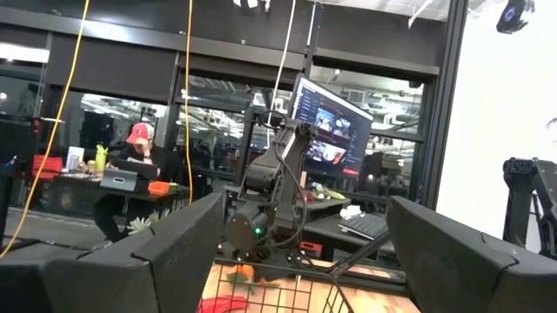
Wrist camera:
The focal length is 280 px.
### is the camera less than 5 feet away from the surface at (411, 39)
no

### Using depth, how far is the surface at (180, 115) from the surface at (270, 72)? Round it. Use a full sentence.
The direct distance between the surface at (180, 115) and the surface at (270, 72) works out to 4 feet.

### From where this photo was taken, how far away is the surface at (529, 101)? Round it. Use a full sentence.
From the viewpoint of this photo, the surface at (529, 101) is 8 feet away.

### What is the direct line distance between the surface at (374, 103) and the surface at (529, 101)? Round it. Use a full sentence.
The Euclidean distance from the surface at (374, 103) to the surface at (529, 101) measures 5 feet.

### Depth difference? the surface at (180, 115) vs. the surface at (130, 245). Round it. Use a full sentence.
The distance from the camera to the surface at (180, 115) exceeds that to the surface at (130, 245) by 11 feet.

### Let me know the depth of the surface at (374, 103). Round it. Use a full sentence.
The surface at (374, 103) appears at a camera distance of 11 feet.

